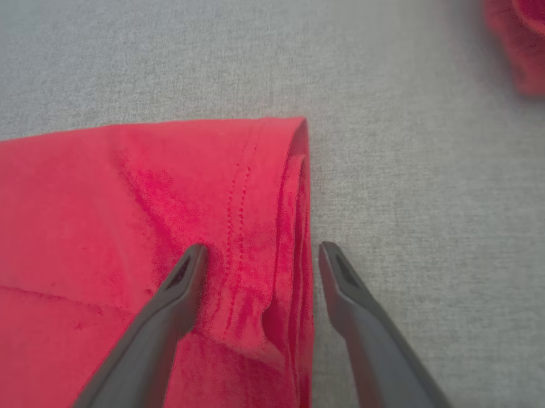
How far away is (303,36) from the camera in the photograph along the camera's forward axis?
0.14 meters

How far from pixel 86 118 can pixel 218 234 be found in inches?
4.52

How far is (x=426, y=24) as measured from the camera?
13.0cm

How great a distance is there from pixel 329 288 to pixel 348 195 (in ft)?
0.13

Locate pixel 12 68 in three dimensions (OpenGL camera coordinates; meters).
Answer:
(-0.186, 0.097, -0.184)

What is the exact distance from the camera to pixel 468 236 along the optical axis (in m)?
0.10

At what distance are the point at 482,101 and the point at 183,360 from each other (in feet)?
0.49

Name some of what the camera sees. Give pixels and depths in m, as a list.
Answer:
- red cloth (65,226): 0.115 m

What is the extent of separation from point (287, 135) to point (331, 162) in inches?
0.97

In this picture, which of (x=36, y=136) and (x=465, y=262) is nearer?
(x=465, y=262)

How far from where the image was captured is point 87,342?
0.349ft

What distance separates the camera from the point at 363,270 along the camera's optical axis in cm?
10.1

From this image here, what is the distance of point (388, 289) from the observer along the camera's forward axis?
0.322 feet

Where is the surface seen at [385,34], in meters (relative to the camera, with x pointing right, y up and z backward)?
(0.053, 0.079, -0.132)

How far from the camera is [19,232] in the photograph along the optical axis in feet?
0.39

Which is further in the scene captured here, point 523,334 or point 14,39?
point 14,39

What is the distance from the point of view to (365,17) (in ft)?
0.45

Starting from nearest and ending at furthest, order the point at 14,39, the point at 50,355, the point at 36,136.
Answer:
the point at 50,355 → the point at 36,136 → the point at 14,39
